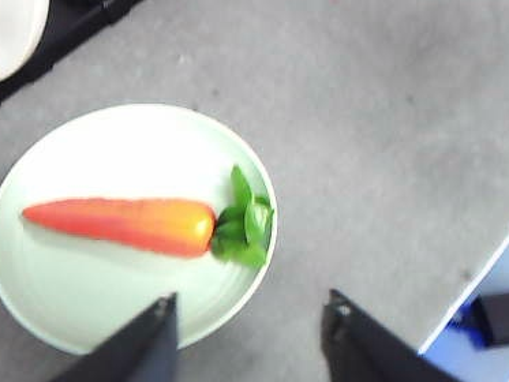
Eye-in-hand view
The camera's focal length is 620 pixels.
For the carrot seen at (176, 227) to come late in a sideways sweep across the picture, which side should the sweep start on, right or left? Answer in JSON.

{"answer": "right"}

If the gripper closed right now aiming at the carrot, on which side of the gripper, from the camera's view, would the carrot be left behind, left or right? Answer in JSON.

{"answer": "left"}

